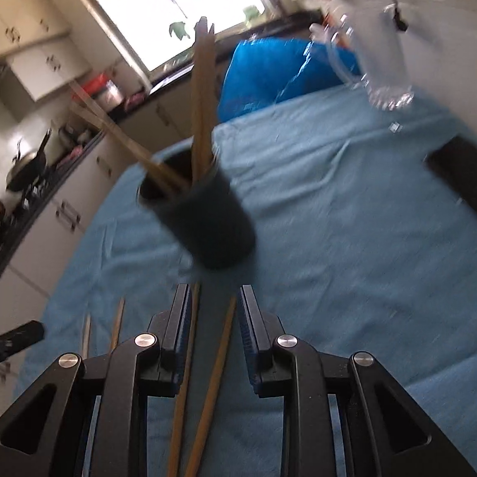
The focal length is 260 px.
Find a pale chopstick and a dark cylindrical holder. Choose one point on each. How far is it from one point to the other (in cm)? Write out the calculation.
Pale chopstick: at (215, 379), depth ≈ 17.0 cm
Dark cylindrical holder: at (208, 220), depth ≈ 20.8 cm
Offset across the image ≈ 12.2 cm
Depth offset = 20.8 − 17.0 = 3.8 cm
Straight-line distance = √(offset across the image² + depth offset²) = √(12.2² + 3.8²) = 12.8 cm
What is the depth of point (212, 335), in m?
0.204
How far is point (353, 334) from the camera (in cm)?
14.5
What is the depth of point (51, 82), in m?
1.319
